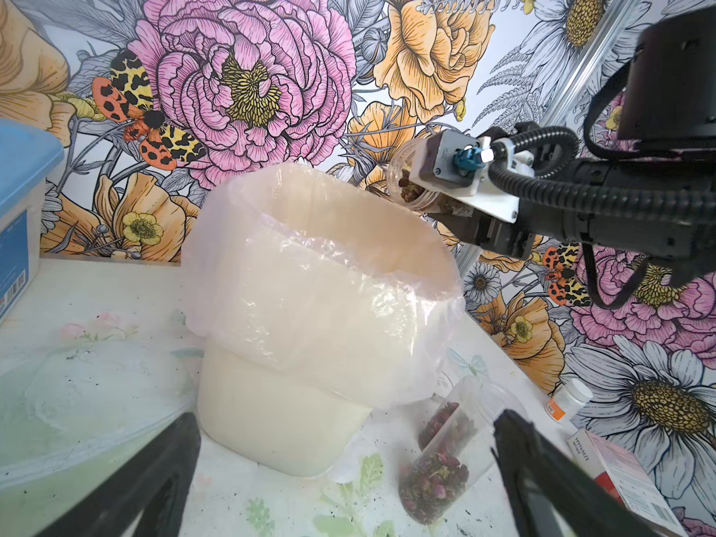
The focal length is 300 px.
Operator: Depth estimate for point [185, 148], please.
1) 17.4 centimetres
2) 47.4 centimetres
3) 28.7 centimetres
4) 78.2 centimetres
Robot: 2
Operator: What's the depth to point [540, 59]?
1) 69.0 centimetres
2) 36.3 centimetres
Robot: 1
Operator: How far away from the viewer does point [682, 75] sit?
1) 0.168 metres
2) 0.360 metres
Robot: 1
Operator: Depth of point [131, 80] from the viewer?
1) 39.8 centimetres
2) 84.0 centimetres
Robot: 1
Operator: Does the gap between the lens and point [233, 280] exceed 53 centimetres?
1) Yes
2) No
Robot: 2
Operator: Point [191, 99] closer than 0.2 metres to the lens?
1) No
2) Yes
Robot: 1
